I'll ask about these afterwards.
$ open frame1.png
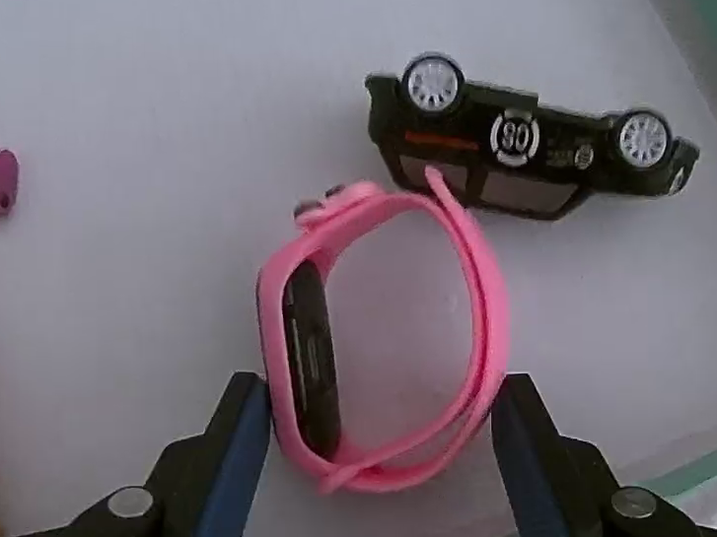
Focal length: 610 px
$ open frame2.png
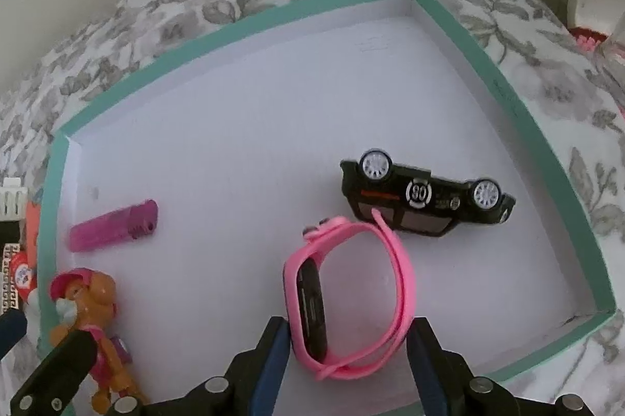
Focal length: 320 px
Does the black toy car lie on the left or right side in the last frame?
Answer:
right
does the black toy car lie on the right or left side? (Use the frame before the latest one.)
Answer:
right
